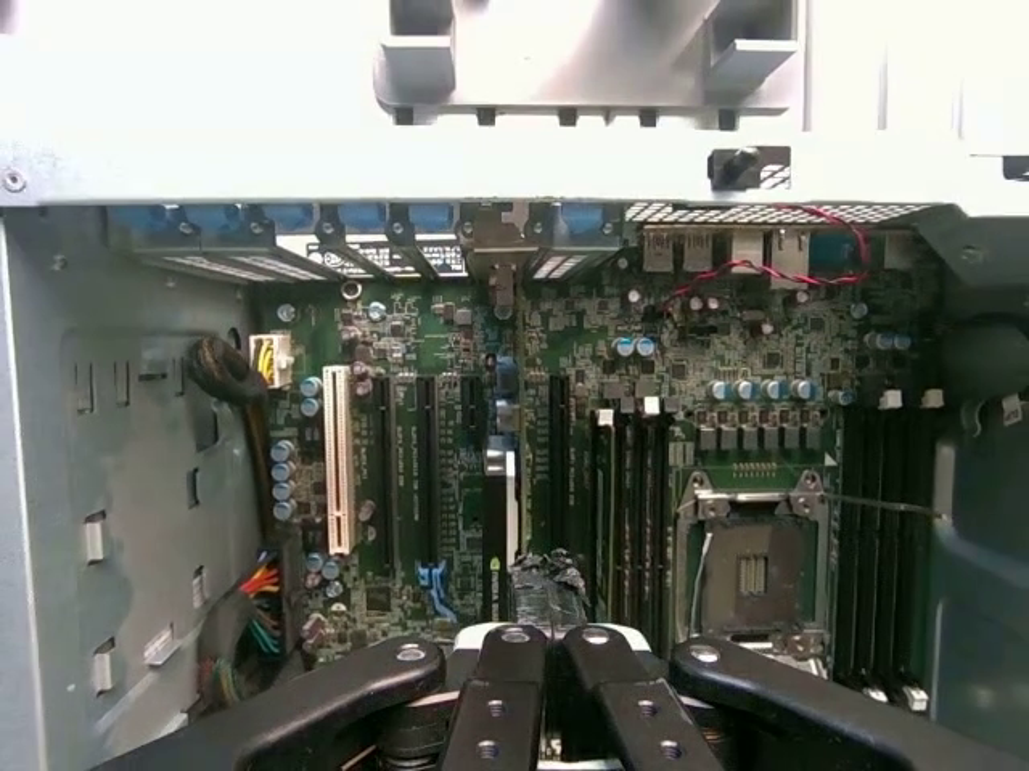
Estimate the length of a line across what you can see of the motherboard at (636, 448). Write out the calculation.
Physical size ~ 27.4 cm
Edge pixels: (272, 441), (842, 452)
Size in the image = sqrt((842 - 272)**2 + (452 - 441)**2) = 570 px
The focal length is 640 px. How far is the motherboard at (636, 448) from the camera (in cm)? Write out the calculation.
Depth = focal length * physical size / size in the image = 640 * 27.4 / 570 = 30.8 cm
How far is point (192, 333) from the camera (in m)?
0.237
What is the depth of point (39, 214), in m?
0.157
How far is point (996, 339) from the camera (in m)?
0.270
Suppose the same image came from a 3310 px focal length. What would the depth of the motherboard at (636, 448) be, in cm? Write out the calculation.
Depth = focal length * physical size / size in the image = 3310 * 27.4 / 570 = 159.1 cm
